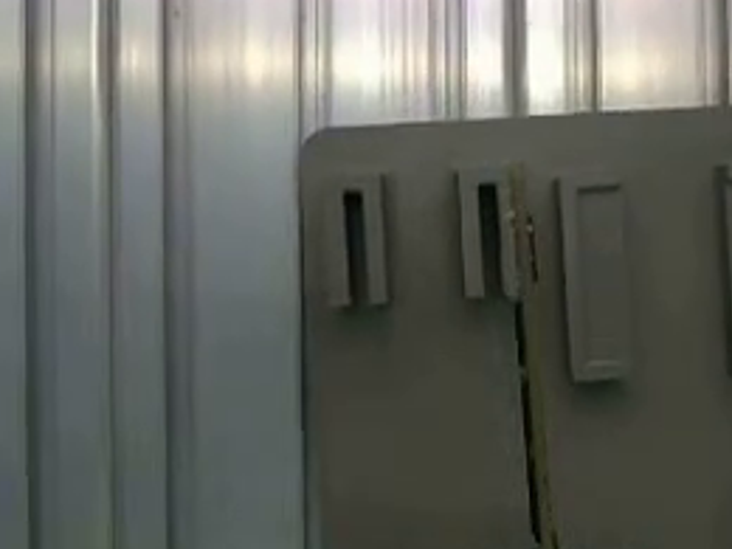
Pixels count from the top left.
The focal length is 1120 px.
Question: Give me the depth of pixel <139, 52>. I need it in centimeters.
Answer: 33.1 centimeters

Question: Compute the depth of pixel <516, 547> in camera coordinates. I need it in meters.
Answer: 0.321 meters

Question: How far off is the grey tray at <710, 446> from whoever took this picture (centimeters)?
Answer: 31.8 centimeters

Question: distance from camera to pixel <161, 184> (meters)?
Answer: 0.332 meters

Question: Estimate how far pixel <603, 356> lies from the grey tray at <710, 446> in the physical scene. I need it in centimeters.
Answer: 4.3 centimeters

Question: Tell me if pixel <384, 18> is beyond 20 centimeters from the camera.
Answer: yep

